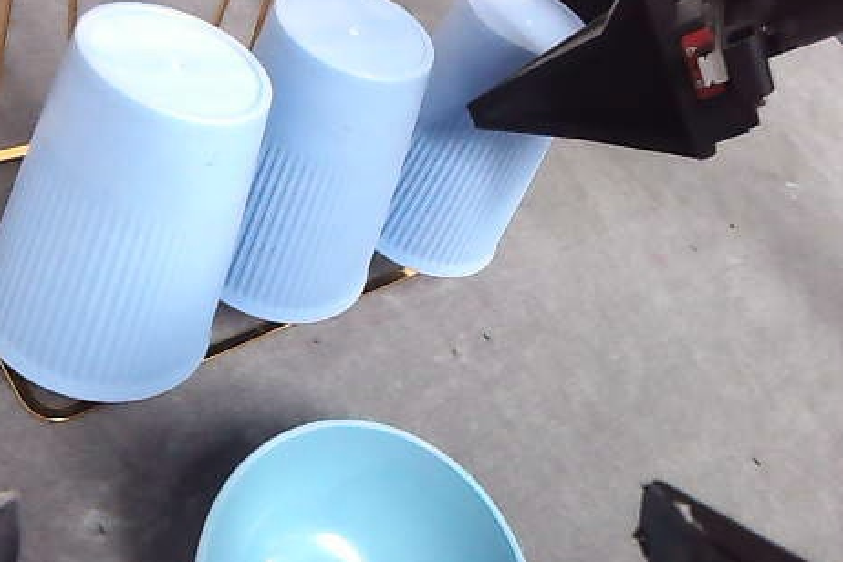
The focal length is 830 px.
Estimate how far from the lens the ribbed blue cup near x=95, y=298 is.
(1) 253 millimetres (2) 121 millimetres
(1) 253 millimetres
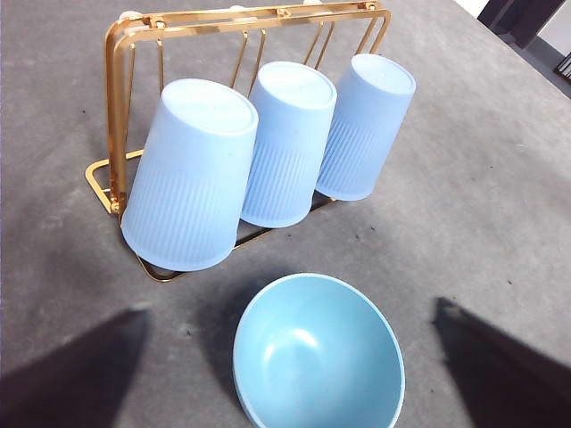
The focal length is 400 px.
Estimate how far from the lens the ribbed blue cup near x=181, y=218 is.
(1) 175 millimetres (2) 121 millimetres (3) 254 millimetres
(3) 254 millimetres
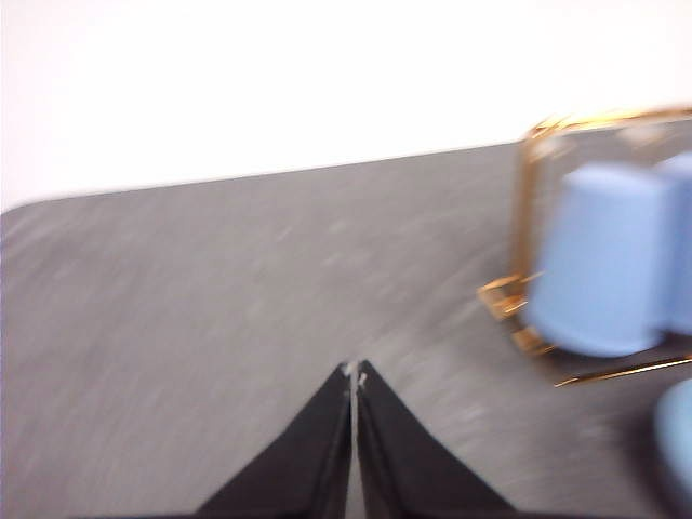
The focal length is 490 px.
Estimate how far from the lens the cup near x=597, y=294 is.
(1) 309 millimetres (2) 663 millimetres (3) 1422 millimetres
(1) 309 millimetres
